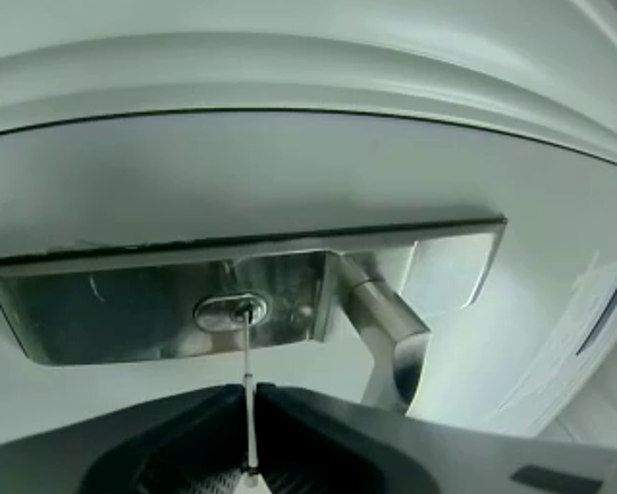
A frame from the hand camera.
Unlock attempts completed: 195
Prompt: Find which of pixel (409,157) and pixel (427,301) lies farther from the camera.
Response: Pixel (427,301)

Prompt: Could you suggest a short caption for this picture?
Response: Gripper at a door lock

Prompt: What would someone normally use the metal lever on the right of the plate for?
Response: It is normally used for opening the door.

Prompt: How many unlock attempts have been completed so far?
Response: So far, 195 unlock attempts have been completed.

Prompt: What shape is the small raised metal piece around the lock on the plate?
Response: Oval

